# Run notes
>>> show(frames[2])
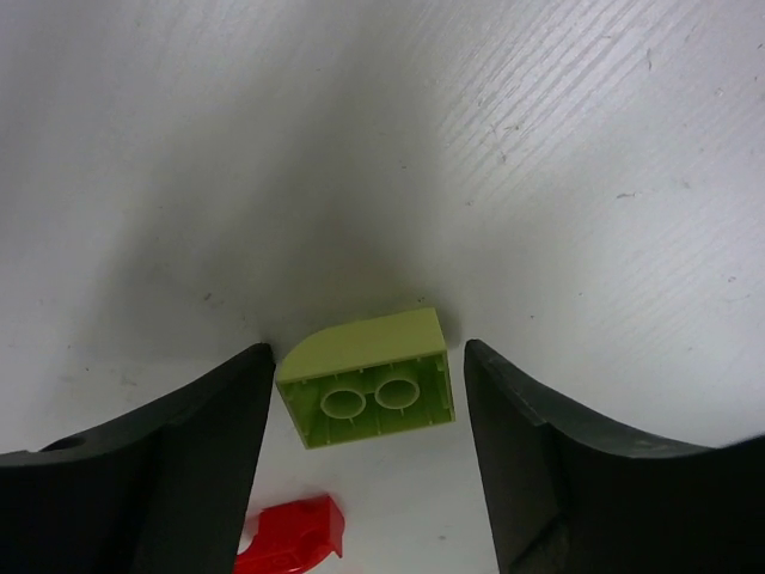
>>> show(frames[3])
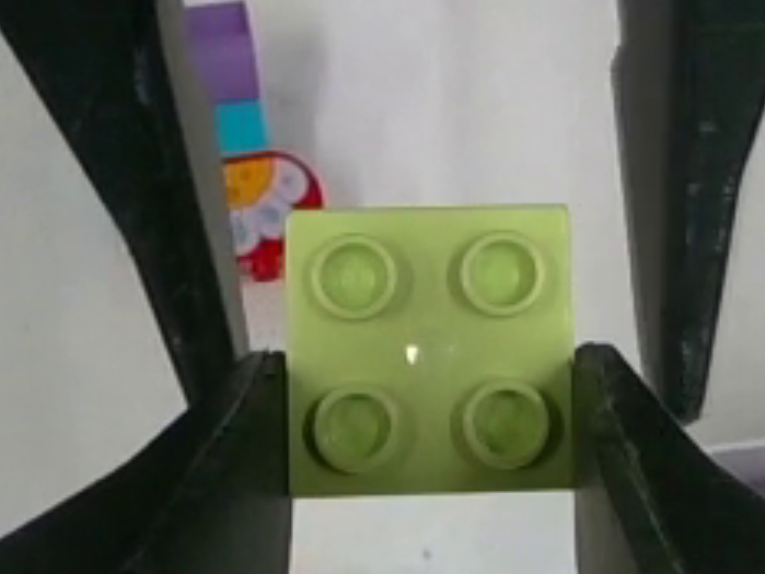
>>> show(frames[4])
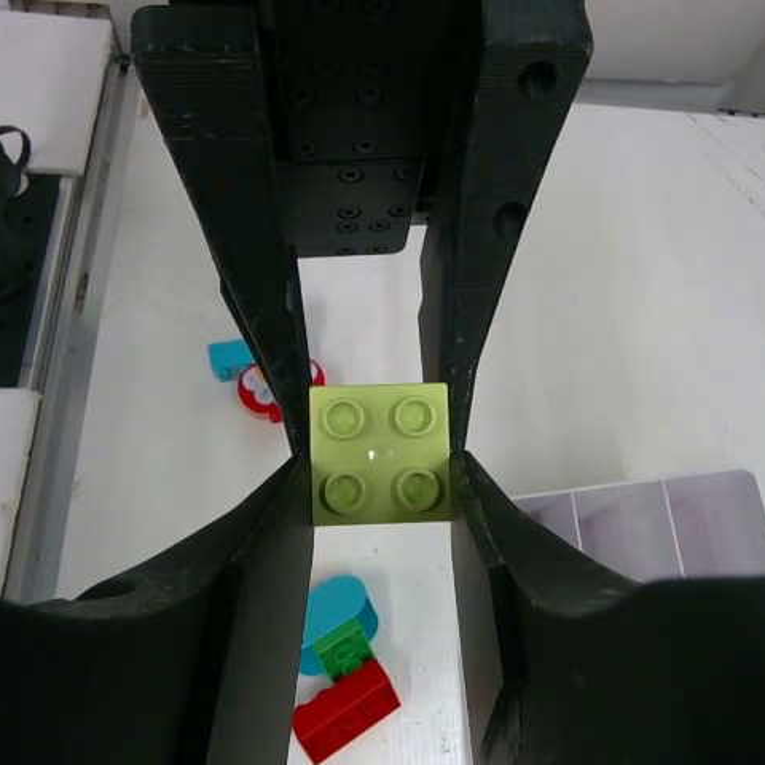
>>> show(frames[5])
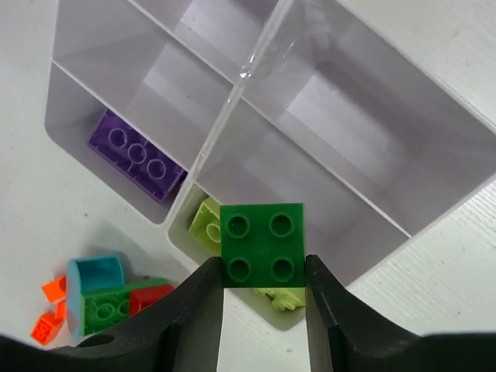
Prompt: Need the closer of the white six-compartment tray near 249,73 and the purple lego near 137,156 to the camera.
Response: the white six-compartment tray

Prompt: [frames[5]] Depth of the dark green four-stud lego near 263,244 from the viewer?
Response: around 143 mm

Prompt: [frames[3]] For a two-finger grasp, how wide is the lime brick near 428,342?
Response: around 31 mm

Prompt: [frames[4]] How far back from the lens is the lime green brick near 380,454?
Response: around 143 mm

